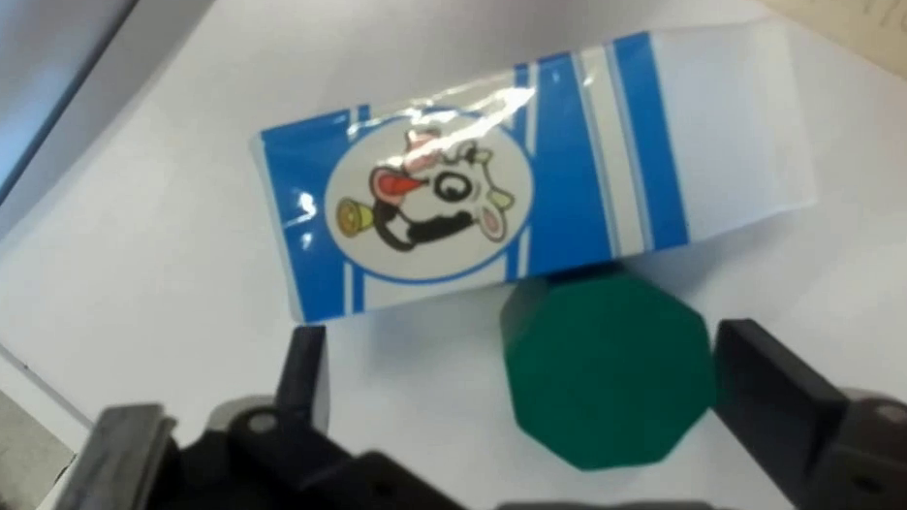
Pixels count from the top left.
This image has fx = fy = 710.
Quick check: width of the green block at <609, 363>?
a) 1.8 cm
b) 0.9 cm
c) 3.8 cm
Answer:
c)
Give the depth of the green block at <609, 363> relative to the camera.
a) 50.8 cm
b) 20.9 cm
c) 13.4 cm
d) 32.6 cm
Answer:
c)
